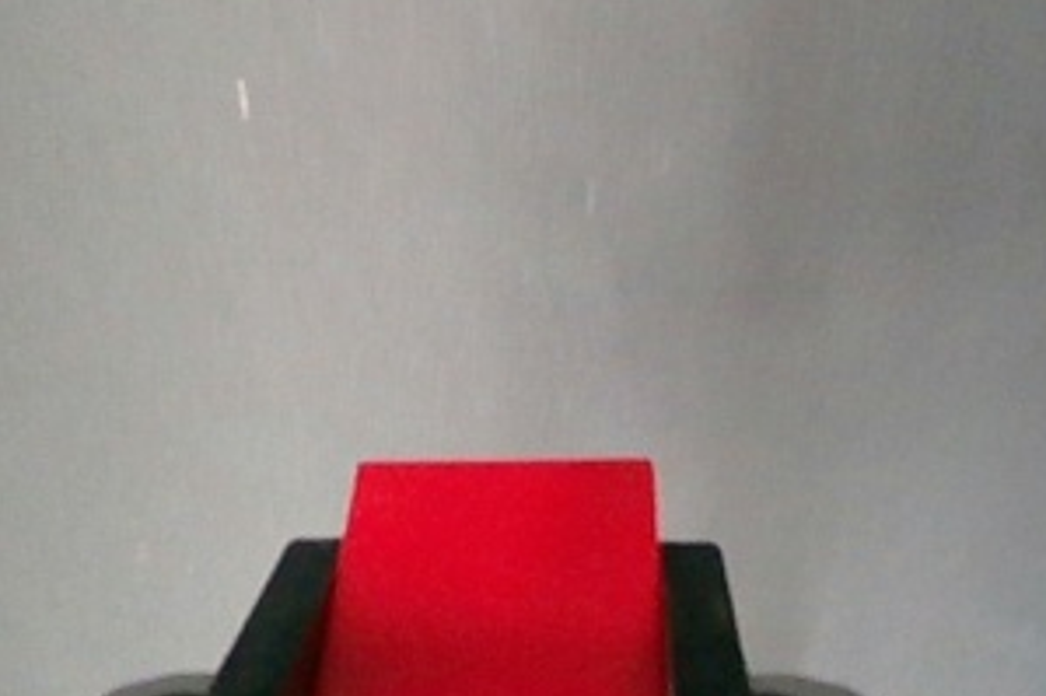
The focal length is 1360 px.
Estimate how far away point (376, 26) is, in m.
0.24
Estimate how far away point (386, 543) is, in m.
0.14
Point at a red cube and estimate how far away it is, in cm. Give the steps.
Location: (495, 666)
Endpoints: (320, 683), (666, 683)
Apparent size = 666 - 320 = 346 px
Real size ≈ 3.3 cm
Depth = focal length · real size / apparent size = 1360 · 3.3 / 346 = 13.0 cm
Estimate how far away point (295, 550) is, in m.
0.16
